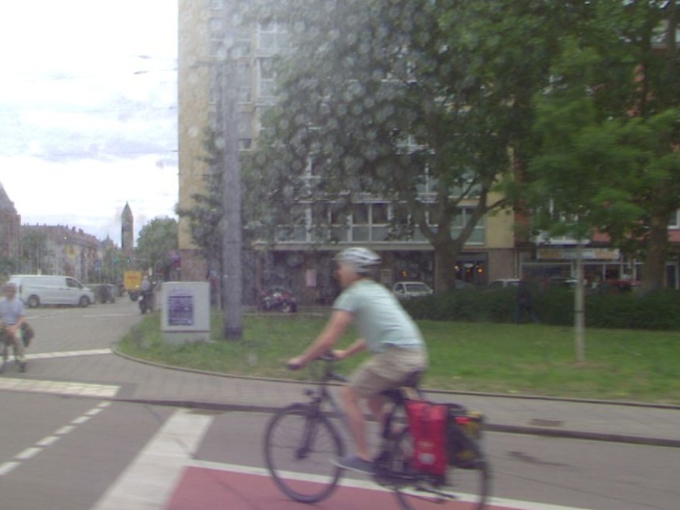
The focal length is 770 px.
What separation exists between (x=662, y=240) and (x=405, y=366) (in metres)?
25.1

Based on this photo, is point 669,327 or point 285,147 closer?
point 669,327

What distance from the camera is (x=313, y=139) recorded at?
123ft

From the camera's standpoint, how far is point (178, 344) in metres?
17.4

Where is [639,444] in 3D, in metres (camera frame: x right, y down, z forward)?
(3.04, 1.90, 8.41)

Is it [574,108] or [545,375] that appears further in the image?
[574,108]

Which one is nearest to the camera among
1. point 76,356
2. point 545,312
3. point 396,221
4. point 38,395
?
point 38,395

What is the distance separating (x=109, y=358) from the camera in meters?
15.3

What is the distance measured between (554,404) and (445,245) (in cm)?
2259

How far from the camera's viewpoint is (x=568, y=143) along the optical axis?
46.6ft

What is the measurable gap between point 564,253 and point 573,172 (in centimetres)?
3555

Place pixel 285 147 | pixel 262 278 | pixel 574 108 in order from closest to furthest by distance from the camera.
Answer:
pixel 574 108
pixel 285 147
pixel 262 278

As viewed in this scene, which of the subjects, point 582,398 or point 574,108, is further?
point 574,108

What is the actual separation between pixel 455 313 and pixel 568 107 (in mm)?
16464

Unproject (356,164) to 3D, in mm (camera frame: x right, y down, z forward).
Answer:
(537, -3391, 30447)

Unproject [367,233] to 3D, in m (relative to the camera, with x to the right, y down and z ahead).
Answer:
(1.44, -1.21, 45.43)

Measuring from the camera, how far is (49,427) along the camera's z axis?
852cm

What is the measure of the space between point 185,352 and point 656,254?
18.6 m

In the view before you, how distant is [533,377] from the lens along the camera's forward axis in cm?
1280

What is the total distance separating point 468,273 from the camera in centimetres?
5313

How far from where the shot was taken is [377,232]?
4557cm

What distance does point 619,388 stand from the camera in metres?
11.9

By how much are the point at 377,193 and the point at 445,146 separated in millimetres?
7182
